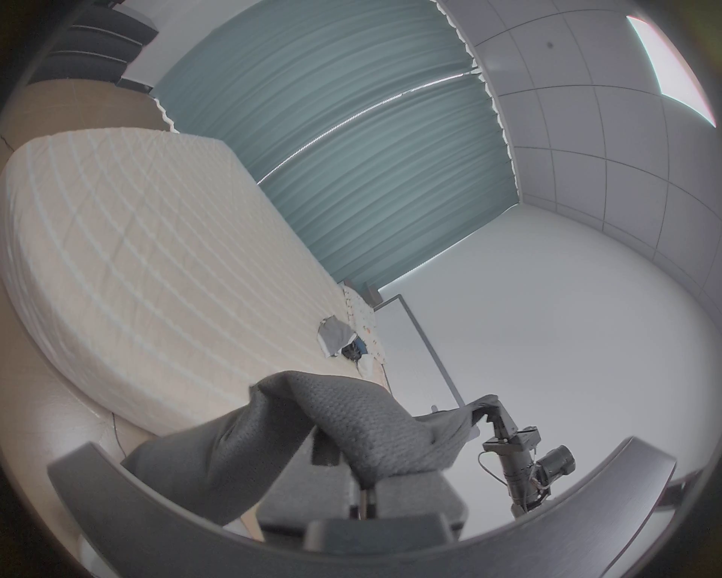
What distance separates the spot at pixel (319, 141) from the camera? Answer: 1.43 m
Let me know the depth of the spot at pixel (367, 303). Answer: 2.17 m
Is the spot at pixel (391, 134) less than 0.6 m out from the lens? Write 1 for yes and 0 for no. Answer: 0
